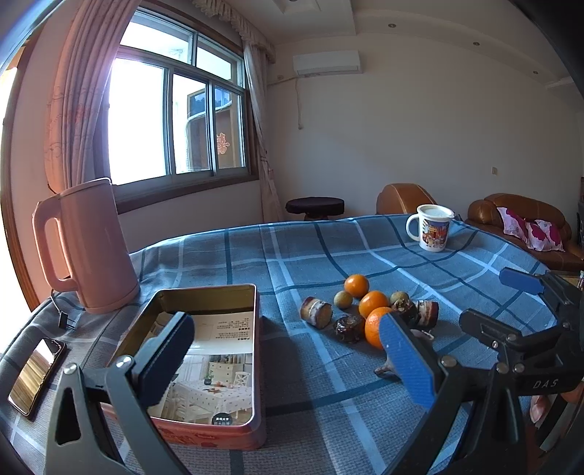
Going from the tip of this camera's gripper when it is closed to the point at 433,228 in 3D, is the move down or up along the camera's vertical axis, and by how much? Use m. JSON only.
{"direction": "up", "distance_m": 0.086}

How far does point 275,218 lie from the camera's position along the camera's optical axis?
2.554m

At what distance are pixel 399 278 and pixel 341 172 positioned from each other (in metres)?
2.298

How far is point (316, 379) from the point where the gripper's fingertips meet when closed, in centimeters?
11.3

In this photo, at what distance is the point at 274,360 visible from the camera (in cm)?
22.1

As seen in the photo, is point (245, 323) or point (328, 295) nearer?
point (245, 323)

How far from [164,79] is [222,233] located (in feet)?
4.915

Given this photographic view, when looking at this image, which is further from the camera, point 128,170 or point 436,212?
point 128,170

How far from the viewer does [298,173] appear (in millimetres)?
2555

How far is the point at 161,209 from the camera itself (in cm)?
122.2

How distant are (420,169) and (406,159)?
20.6cm

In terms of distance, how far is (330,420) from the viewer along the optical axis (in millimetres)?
145

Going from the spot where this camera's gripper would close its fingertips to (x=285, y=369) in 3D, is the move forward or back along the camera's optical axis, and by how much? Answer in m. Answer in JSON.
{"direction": "forward", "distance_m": 0.076}

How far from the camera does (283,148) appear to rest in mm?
2497

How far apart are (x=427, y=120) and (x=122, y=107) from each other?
2.841m

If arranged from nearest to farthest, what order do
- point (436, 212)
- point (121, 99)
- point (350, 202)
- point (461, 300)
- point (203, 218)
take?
1. point (461, 300)
2. point (436, 212)
3. point (121, 99)
4. point (203, 218)
5. point (350, 202)

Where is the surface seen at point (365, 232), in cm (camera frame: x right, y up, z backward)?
(19.3, 4.1, -51.6)

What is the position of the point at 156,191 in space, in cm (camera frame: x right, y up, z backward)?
(-80.3, 36.2, -118.6)

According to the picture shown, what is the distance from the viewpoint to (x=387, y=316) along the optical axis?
102 mm

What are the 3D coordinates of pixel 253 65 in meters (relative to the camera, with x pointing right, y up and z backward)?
(-0.339, 1.929, -1.729)

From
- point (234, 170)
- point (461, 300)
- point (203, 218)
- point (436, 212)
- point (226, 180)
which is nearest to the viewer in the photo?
point (461, 300)

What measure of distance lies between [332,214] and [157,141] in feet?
5.498

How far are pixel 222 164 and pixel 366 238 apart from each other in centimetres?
187.4

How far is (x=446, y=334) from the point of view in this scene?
0.214 m

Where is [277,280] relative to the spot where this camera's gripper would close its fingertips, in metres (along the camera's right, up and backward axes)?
(-0.014, -0.017, -0.256)

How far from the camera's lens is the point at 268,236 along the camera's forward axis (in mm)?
492

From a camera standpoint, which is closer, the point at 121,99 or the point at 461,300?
the point at 461,300
